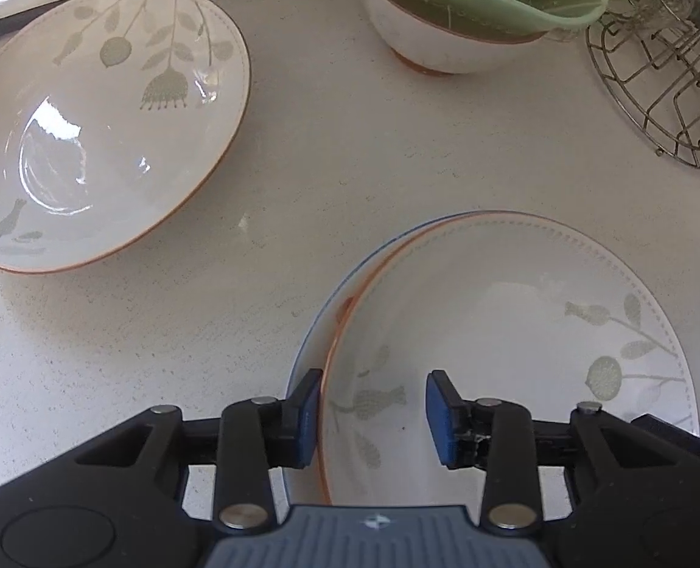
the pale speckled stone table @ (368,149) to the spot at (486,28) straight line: 9.4 cm
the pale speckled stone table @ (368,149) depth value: 24.8 cm
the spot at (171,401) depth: 19.8 cm
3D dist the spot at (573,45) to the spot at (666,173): 13.0 cm
